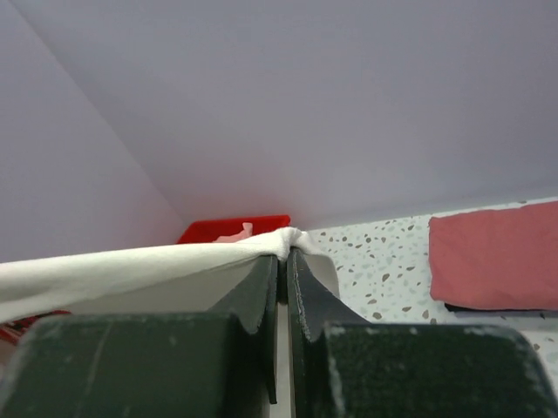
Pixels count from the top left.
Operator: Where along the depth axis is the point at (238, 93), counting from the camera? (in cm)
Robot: 83.7 centimetres
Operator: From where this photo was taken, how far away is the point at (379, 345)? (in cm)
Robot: 3.2 centimetres
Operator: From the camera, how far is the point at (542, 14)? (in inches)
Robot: 22.7 inches
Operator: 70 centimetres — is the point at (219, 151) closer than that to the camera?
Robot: Nope
